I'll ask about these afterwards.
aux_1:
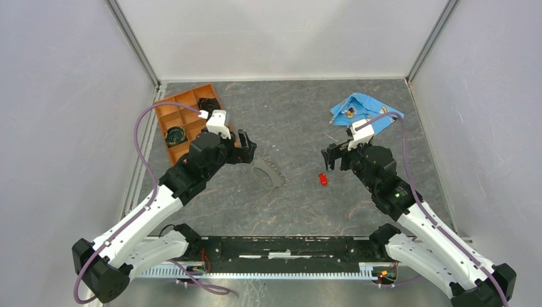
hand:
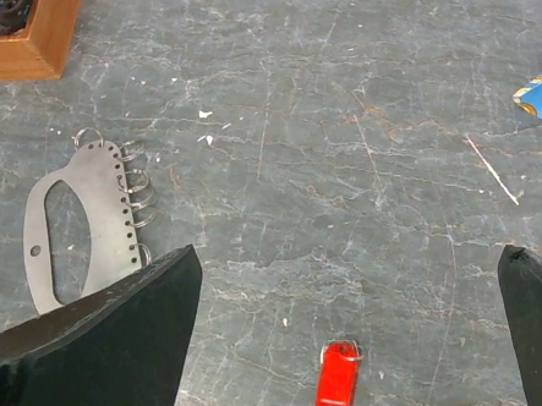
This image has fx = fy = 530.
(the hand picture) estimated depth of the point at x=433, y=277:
35.3 centimetres
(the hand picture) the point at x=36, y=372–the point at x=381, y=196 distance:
32.8 centimetres
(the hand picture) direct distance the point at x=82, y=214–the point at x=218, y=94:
14.1 centimetres
